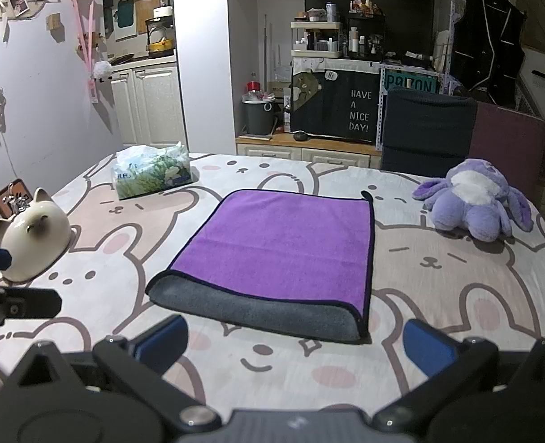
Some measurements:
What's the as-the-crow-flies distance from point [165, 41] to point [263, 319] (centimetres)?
254.3 cm

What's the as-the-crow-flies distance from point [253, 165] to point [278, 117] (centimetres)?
183.1 cm

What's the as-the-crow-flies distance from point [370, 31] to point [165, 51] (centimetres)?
153.1 cm

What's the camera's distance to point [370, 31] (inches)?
76.3 in

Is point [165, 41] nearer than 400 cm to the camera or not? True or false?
True

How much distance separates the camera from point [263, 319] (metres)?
0.395 m

